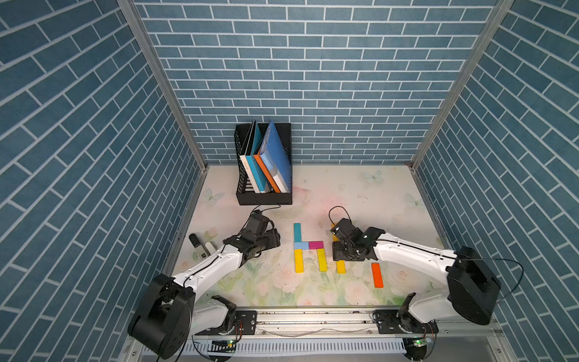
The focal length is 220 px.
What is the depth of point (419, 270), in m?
0.520
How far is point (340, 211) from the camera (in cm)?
104.7
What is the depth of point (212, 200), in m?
1.086
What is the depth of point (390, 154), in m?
1.234
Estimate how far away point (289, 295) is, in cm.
81.4
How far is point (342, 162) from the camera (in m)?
1.275
